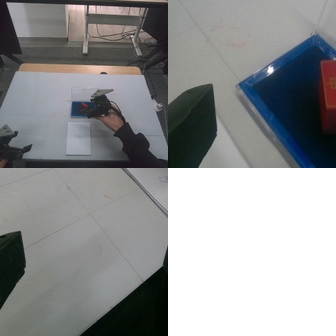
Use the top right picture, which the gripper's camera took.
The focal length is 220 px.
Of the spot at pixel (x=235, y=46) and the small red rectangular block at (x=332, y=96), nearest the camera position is the small red rectangular block at (x=332, y=96).
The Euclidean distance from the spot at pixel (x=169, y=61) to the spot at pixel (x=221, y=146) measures 11.1 cm.
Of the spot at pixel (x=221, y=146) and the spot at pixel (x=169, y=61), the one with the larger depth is the spot at pixel (x=169, y=61).
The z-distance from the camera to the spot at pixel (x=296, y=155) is 14.5 cm.
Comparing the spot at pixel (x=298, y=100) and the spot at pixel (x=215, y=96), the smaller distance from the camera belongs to the spot at pixel (x=298, y=100).
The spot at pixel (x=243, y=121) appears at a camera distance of 18.5 cm.
